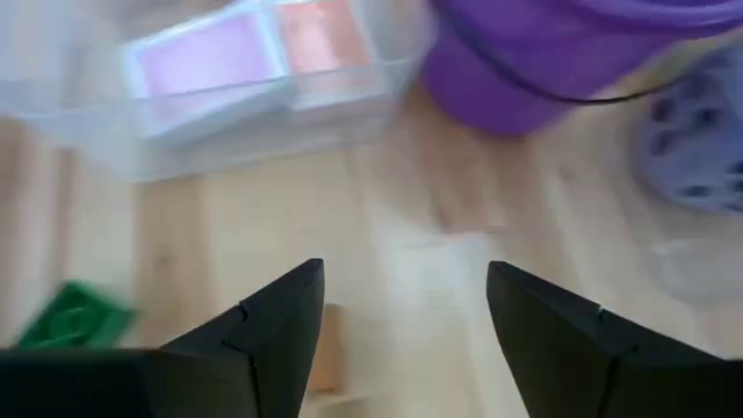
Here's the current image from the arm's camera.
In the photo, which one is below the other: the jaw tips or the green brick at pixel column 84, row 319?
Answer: The green brick at pixel column 84, row 319
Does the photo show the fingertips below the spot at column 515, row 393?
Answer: No
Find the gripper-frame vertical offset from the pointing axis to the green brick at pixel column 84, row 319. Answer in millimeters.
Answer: 57 mm down
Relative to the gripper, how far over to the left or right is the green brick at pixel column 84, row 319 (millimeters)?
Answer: 149 mm left
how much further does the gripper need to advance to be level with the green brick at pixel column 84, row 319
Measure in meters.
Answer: Roughly 0.055 m
